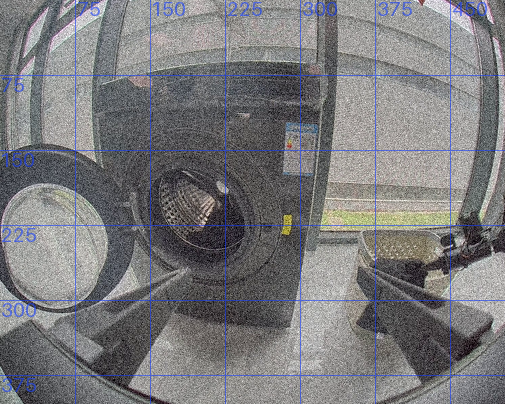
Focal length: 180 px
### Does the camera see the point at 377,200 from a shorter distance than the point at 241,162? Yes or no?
No.

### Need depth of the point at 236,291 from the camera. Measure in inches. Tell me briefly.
Estimated at 21 inches.

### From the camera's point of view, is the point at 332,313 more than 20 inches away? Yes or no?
Yes.

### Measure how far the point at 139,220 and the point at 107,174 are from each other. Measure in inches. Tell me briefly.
About 7 inches apart.

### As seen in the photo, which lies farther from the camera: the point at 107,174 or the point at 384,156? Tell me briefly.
The point at 384,156 is more distant.

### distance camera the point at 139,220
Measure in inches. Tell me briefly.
Estimated at 19 inches.

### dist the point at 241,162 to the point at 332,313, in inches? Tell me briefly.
Roughly 29 inches in a straight line.

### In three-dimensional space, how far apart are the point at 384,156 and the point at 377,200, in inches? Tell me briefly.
Roughly 12 inches.

